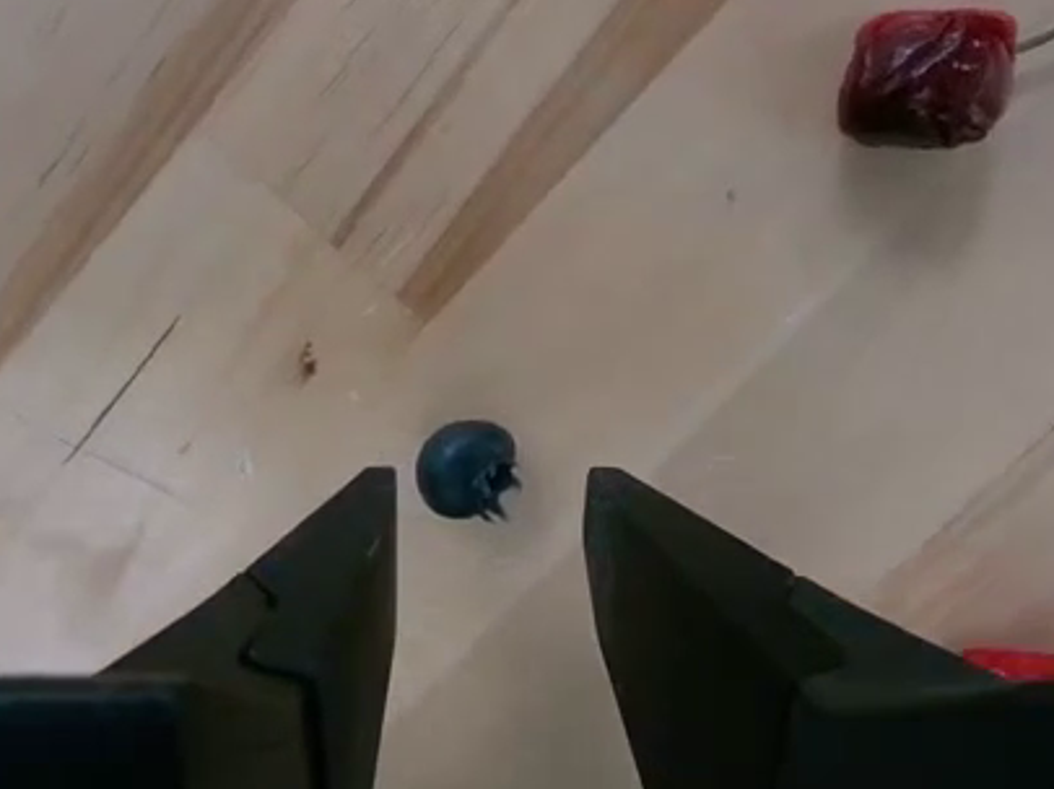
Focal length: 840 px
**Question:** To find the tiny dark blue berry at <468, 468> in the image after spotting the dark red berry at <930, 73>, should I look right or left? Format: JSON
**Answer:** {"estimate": "left"}

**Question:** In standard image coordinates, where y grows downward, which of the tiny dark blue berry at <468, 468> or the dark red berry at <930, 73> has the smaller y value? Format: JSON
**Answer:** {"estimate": "the dark red berry"}

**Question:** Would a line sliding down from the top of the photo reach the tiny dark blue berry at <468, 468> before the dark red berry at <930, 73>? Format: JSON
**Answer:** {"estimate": "no"}

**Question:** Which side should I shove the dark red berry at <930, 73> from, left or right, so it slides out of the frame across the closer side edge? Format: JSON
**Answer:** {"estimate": "left"}

